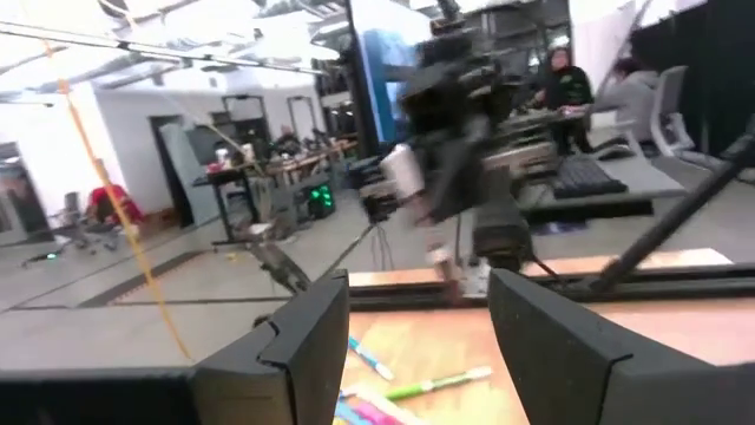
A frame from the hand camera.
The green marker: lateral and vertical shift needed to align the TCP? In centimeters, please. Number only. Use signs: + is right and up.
(4.7, -31.4)
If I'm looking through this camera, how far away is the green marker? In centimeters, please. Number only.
48.3
